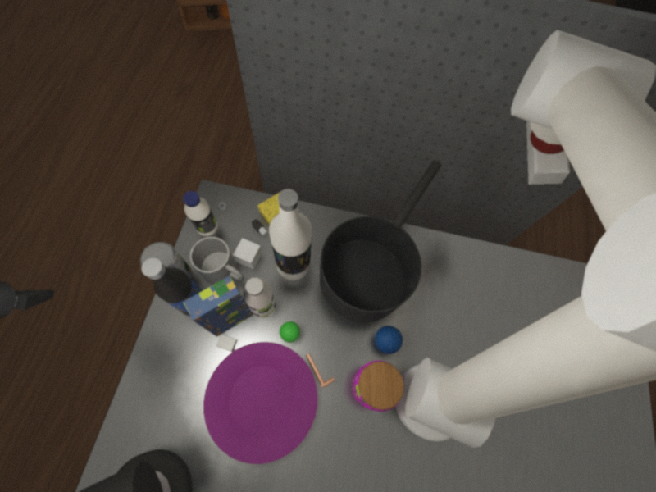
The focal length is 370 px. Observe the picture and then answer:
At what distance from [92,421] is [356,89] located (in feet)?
4.729

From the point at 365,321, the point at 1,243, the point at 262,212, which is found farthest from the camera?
the point at 1,243

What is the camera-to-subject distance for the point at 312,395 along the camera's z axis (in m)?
0.725

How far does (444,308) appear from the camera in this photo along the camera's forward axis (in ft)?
2.692

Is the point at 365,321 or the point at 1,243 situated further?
the point at 1,243

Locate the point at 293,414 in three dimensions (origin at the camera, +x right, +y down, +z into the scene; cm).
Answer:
(-6.5, 32.4, 71.7)

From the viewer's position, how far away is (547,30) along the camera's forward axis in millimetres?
764

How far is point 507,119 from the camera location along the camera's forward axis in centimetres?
99.3

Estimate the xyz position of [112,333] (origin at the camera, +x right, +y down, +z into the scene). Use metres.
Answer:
(-0.842, 0.342, 1.458)

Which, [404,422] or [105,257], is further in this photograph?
[105,257]

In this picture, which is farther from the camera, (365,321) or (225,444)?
(365,321)

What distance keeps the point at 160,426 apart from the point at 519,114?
79.6 centimetres

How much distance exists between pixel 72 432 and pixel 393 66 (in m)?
1.590

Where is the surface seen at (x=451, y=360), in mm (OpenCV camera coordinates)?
(258, 239, 780)

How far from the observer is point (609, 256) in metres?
0.287

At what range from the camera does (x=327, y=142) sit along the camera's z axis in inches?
48.86

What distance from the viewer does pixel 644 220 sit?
0.265m

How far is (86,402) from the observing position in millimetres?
1363

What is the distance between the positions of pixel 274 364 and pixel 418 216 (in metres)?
1.009

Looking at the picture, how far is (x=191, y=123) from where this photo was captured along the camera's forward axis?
1.854 meters

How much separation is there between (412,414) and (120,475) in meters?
0.437

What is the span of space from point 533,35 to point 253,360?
885mm

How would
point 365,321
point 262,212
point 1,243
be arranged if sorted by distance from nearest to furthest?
point 365,321
point 262,212
point 1,243
